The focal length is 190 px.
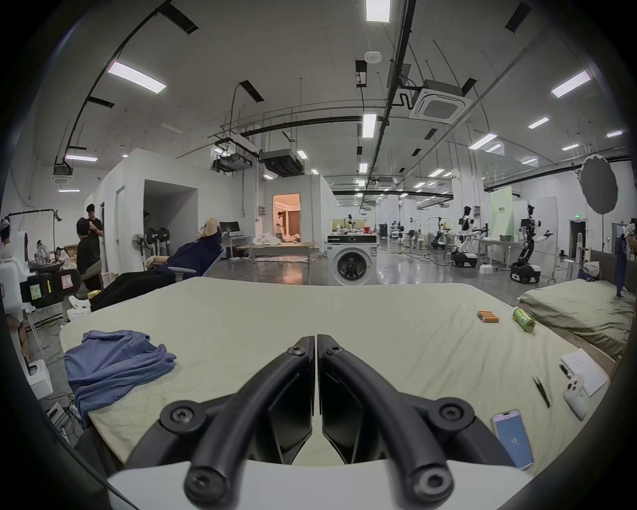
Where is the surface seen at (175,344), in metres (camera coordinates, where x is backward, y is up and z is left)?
(-0.453, -0.288, 0.466)

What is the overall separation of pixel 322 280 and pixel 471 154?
7343 millimetres

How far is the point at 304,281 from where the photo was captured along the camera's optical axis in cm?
342.4

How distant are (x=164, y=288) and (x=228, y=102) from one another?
6.64 m

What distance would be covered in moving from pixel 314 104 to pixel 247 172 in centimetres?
358.1

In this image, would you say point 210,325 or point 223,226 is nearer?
point 210,325

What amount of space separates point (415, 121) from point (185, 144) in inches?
379.65

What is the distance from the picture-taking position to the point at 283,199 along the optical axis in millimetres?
7647

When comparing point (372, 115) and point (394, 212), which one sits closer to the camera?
point (372, 115)

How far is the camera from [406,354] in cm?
44.5

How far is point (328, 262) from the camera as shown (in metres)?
2.24

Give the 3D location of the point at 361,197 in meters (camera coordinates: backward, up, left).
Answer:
(-8.117, 2.602, -1.941)

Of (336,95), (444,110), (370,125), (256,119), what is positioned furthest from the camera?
(256,119)

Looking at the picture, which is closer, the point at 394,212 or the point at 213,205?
the point at 213,205

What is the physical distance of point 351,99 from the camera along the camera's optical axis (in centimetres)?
462.6

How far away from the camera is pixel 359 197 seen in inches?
326.85

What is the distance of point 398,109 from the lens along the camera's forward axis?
4.98 metres

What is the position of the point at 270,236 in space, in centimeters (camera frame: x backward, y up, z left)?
(-256.9, 26.4, 66.7)

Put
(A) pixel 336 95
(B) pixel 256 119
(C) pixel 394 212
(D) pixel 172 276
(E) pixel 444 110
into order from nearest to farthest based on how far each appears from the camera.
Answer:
1. (D) pixel 172 276
2. (E) pixel 444 110
3. (A) pixel 336 95
4. (B) pixel 256 119
5. (C) pixel 394 212

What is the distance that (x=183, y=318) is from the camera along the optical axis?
24.77 inches

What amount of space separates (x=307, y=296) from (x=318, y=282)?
239.1 cm

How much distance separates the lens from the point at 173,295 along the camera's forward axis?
2.820 feet

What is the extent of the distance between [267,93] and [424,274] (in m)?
6.74
